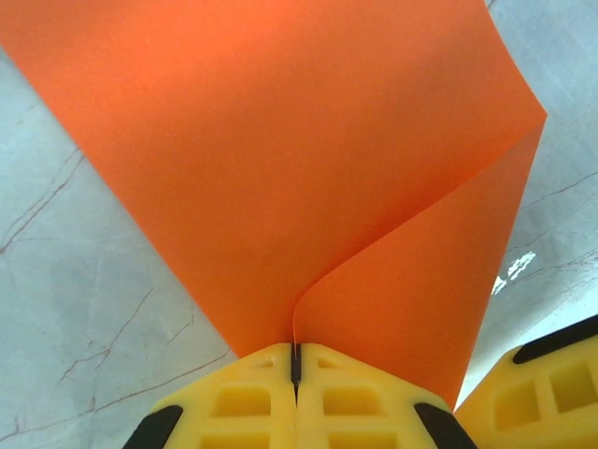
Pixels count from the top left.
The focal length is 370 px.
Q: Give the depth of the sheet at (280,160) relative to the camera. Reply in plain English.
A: Its depth is about 82 mm.
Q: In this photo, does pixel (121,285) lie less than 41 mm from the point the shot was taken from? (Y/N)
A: N
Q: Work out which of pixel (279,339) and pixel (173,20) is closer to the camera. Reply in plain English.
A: Going with pixel (173,20).
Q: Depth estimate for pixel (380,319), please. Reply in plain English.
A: It's 97 mm away.
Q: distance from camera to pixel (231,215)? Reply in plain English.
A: Depth: 81 mm.
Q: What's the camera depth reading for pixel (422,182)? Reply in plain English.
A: The camera is 94 mm from pixel (422,182).
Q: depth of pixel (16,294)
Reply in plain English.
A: Roughly 72 mm from the viewpoint.
